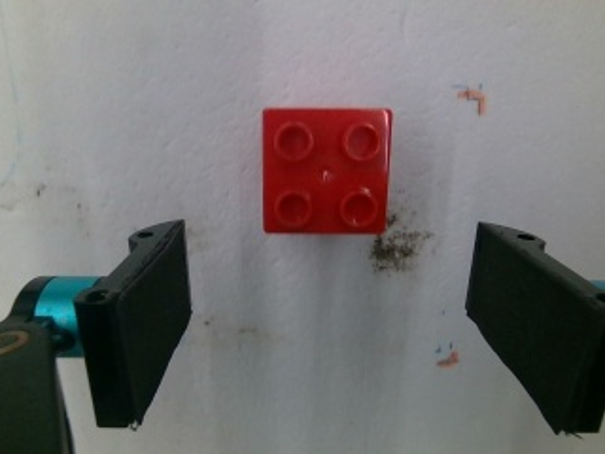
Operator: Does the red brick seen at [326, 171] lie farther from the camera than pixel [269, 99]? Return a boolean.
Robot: false
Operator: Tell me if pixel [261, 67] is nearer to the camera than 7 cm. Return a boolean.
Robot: false
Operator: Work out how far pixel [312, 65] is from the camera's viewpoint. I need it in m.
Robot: 0.132 m.
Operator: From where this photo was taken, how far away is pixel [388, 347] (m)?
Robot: 0.157 m from the camera.
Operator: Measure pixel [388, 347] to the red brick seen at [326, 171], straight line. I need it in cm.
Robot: Around 8.7 cm.
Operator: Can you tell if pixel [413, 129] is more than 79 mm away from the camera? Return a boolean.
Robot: true
